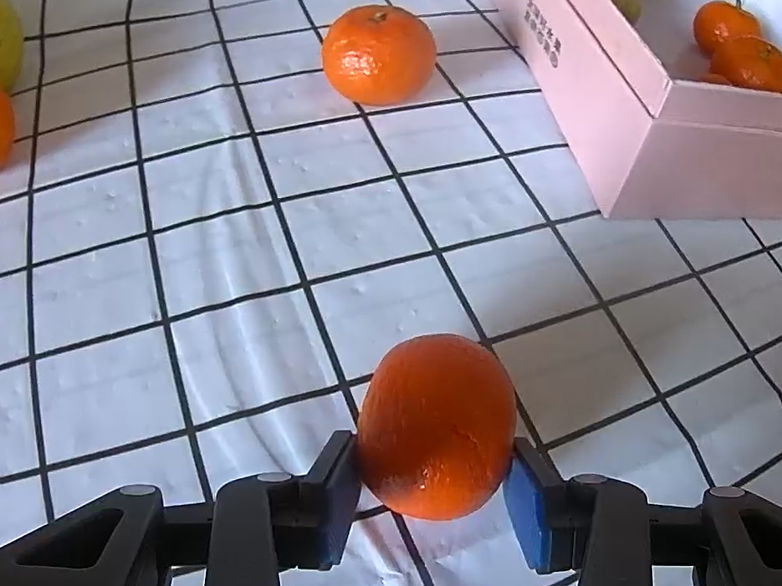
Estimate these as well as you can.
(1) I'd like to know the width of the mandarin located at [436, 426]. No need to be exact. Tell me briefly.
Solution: Roughly 3 centimeters.
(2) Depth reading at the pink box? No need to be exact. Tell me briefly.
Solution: 21 centimeters or so.
